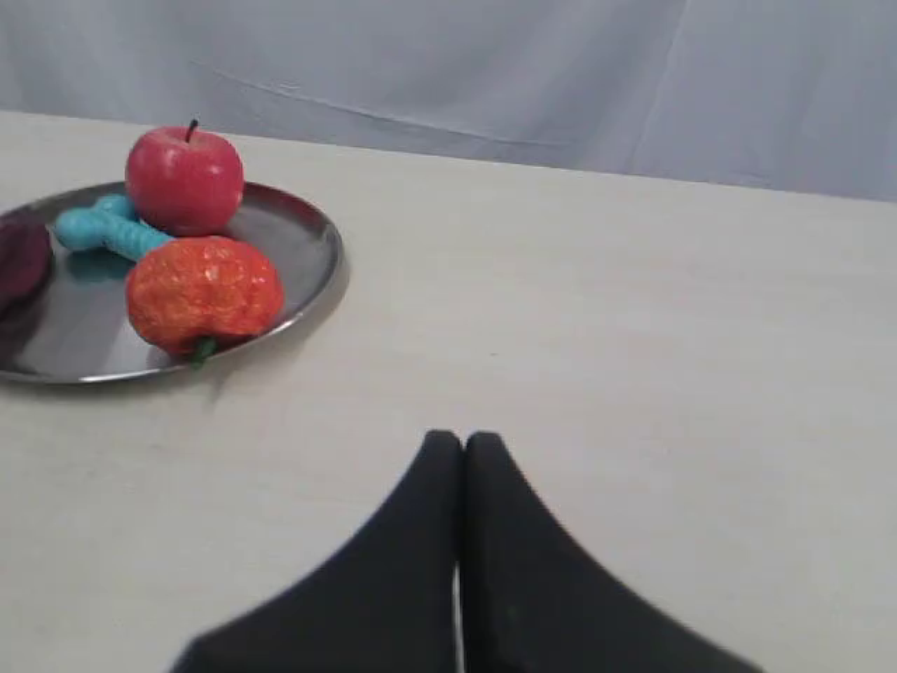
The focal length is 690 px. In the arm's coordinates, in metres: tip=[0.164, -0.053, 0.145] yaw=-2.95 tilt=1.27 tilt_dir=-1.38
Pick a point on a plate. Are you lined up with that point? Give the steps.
Plate: at (302, 239)
Spot straight below the gripper: below the image
Offset right in the image: about -0.102 m
Offset up in the image: about 0.371 m
Image right, in the arm's axes = (cos(yaw), sin(yaw)) = (cos(-2.95), sin(-2.95)) = (-0.982, -0.190)
Image up, in the arm's axes = (-sin(yaw), cos(yaw)) = (0.190, -0.982)
Move = offset right * image right + offset up * image up = -0.102 * (-0.982, -0.190) + 0.371 * (0.190, -0.982) = (0.171, -0.345) m
New position = tip + move = (0.164, -0.053) + (0.171, -0.345) = (0.335, -0.398) m
Length of the move = sqrt(0.171^2 + (-0.345)^2) = 0.385 m
Lined up (within 0.02 m)? 0.385 >= 0.02, so no
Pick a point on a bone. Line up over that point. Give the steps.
Bone: at (110, 230)
Spot straight below the gripper: below the image
Offset right in the image: about -0.226 m
Offset up in the image: about 0.339 m
Image right, in the arm's axes = (cos(yaw), sin(yaw)) = (cos(-2.95), sin(-2.95)) = (-0.982, -0.190)
Image up, in the arm's axes = (-sin(yaw), cos(yaw)) = (0.190, -0.982)
Move = offset right * image right + offset up * image up = -0.226 * (-0.982, -0.190) + 0.339 * (0.190, -0.982) = (0.286, -0.290) m
New position = tip + move = (0.164, -0.053) + (0.286, -0.290) = (0.450, -0.343) m
Length of the move = sqrt(0.286^2 + (-0.290)^2) = 0.407 m
Lined up before the move (within 0.02 m)? 0.407 >= 0.02, so no
